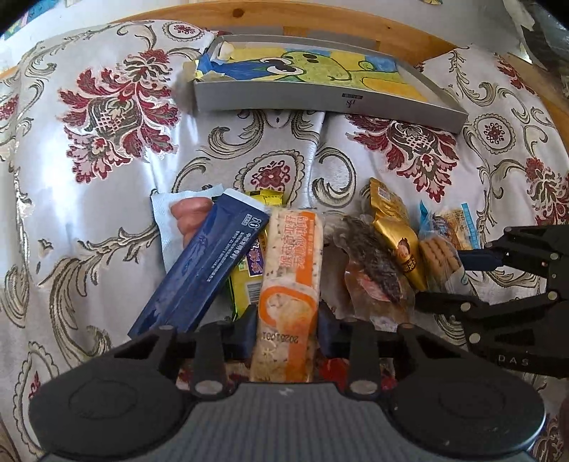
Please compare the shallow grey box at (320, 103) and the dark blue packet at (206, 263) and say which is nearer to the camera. the dark blue packet
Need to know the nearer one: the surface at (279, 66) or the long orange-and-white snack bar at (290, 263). the long orange-and-white snack bar at (290, 263)
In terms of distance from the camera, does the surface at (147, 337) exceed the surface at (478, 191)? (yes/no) no
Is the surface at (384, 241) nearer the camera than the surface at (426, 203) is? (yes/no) yes
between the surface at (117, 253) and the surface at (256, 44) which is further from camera the surface at (256, 44)
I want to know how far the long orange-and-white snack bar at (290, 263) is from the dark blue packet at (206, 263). about 6.0 cm
